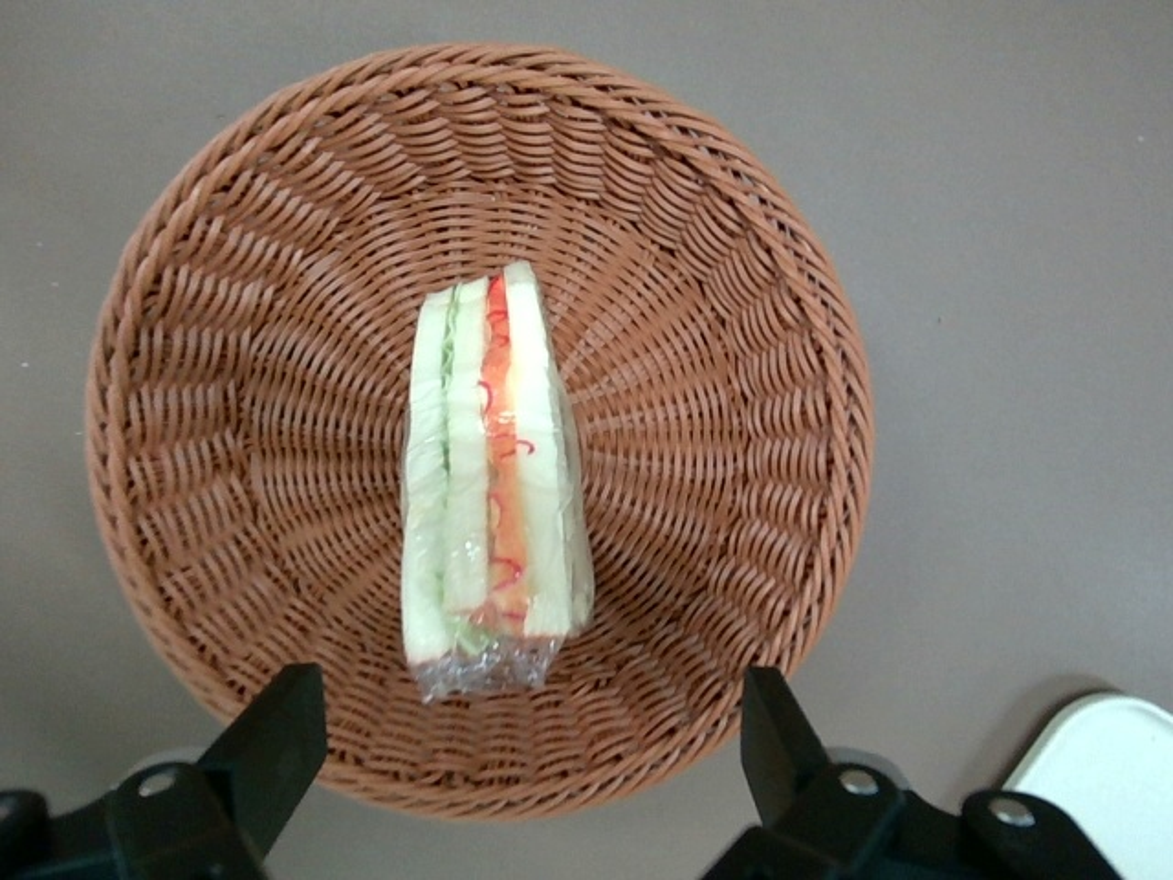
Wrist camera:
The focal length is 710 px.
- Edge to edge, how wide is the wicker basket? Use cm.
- Approximately 29.0 centimetres.
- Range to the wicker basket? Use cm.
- Approximately 27.6 centimetres.
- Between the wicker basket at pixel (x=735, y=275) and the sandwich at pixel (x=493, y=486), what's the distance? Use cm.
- Approximately 13.1 centimetres.
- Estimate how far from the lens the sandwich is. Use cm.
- Approximately 21.4 centimetres.
